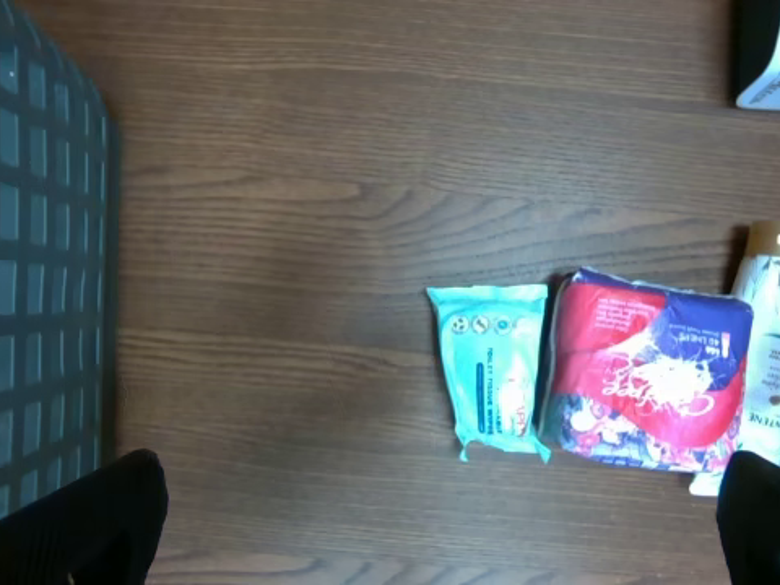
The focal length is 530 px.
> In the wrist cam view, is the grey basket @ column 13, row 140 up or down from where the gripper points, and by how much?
28 mm up
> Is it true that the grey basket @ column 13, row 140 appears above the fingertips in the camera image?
yes
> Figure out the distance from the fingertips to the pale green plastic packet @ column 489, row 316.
roughly 288 mm
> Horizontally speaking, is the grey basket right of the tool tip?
no
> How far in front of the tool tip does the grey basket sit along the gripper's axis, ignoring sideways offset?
roughly 189 mm
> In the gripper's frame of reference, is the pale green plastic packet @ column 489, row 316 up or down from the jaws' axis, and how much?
109 mm down
